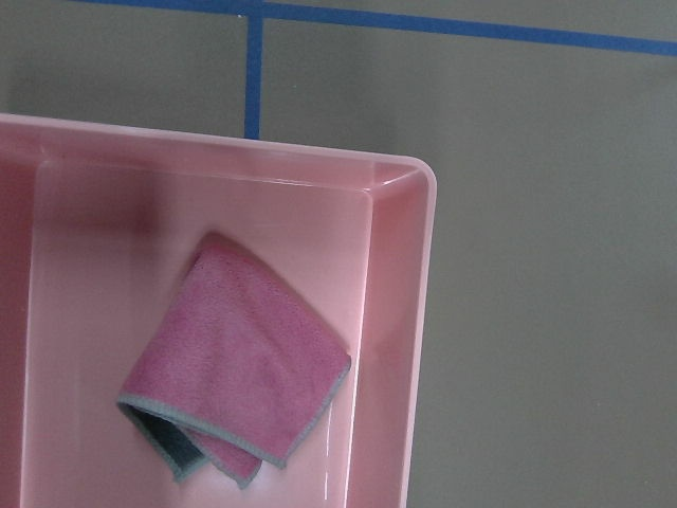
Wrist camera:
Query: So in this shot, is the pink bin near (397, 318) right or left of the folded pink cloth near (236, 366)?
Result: right
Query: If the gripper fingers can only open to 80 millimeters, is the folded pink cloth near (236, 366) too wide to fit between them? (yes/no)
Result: Yes
